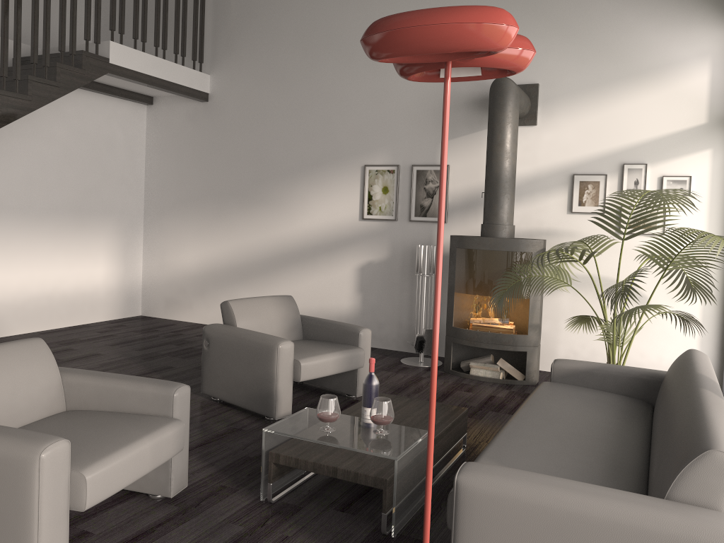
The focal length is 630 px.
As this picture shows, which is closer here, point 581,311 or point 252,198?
point 581,311

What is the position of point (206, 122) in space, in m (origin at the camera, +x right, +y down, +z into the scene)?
(-1.87, -1.50, 7.54)

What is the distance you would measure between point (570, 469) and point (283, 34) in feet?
19.4

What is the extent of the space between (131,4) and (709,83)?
671cm

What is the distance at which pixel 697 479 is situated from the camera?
1856mm

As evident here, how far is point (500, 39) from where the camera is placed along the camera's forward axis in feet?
4.22

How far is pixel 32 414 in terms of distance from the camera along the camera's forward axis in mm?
2791

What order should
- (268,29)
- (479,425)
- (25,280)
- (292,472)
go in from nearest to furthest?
(292,472) → (479,425) → (25,280) → (268,29)

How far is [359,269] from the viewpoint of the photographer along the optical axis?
6.69 meters

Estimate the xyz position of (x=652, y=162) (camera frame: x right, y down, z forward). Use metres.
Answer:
(2.52, -0.74, 5.43)

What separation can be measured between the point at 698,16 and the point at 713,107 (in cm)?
78

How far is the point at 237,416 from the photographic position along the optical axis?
416 cm

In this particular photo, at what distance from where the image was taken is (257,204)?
7.25 meters

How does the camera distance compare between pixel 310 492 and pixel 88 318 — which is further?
pixel 88 318

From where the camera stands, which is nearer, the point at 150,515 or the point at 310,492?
the point at 150,515

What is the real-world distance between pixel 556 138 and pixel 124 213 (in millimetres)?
5141

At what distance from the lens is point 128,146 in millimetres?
7722

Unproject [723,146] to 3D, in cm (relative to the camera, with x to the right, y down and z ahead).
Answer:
(300, -83, 520)

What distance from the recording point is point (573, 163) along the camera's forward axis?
572 centimetres

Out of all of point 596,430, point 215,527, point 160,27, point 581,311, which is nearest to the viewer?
point 215,527

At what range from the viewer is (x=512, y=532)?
1.94 meters

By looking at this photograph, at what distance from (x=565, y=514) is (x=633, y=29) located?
15.9 feet

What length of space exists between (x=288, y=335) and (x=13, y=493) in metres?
2.83
